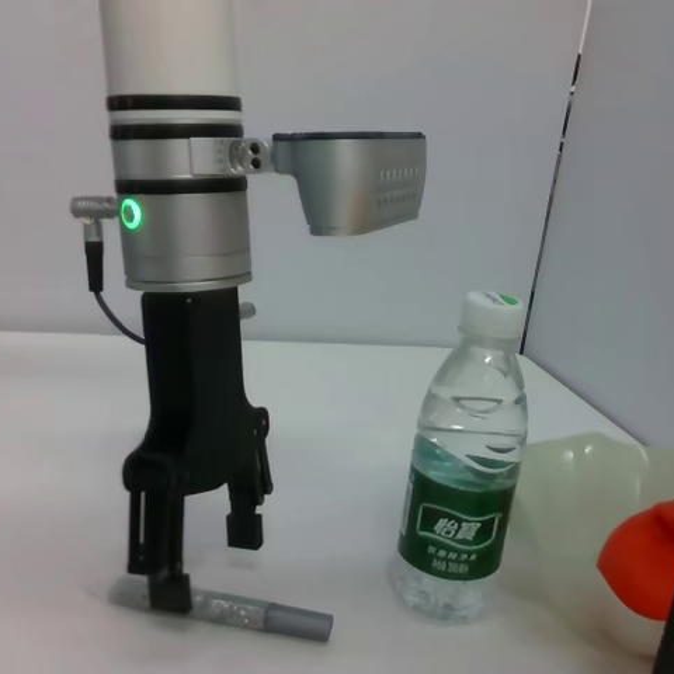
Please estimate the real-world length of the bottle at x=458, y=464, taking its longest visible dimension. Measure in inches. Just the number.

7.0

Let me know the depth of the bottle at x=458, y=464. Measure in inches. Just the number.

17.3

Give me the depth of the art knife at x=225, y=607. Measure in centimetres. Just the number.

43.0

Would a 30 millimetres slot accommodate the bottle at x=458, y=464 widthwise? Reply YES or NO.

NO

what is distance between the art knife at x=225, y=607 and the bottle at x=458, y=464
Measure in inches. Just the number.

5.4

